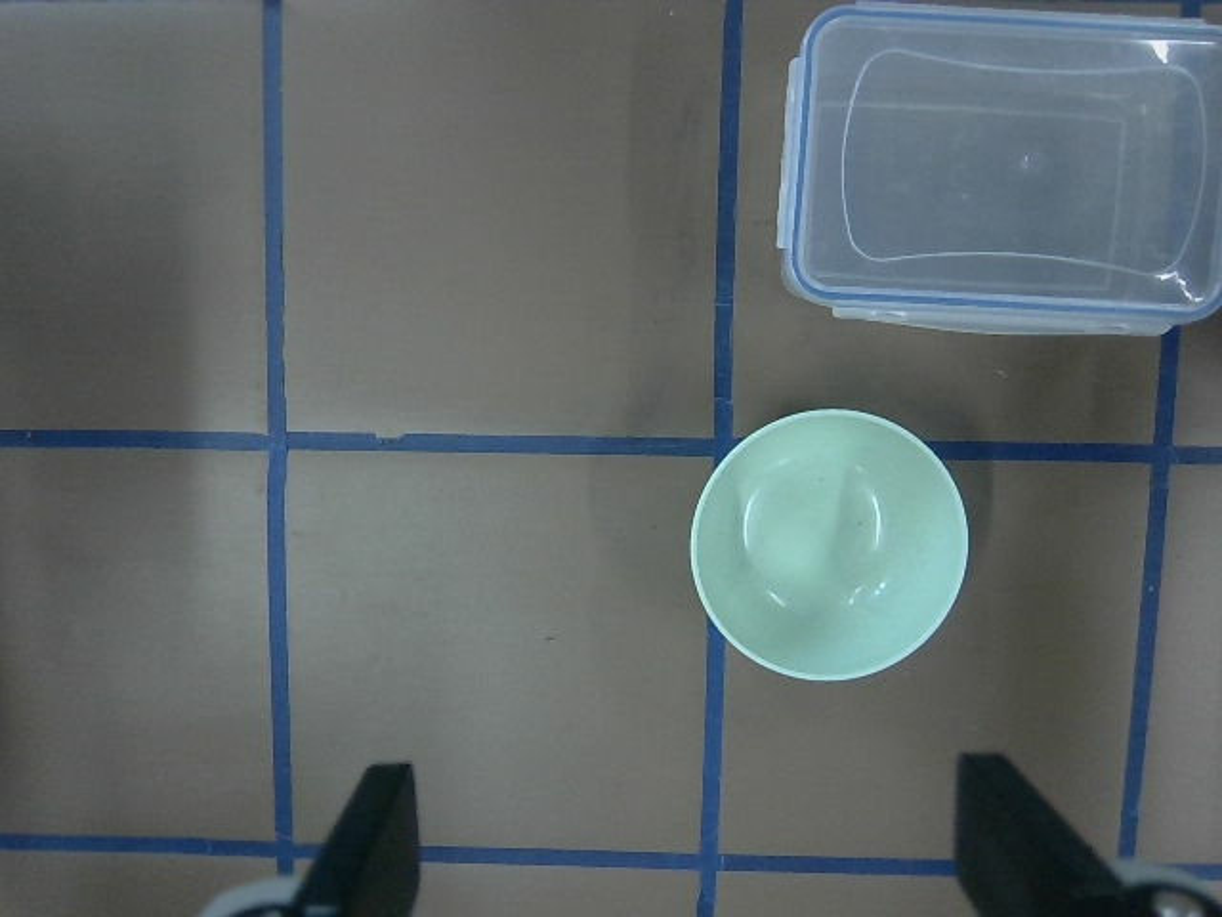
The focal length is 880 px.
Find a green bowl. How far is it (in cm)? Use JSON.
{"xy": [829, 526], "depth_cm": 47.6}
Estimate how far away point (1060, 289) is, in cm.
40.0
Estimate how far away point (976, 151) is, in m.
0.397
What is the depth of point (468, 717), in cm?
49.7
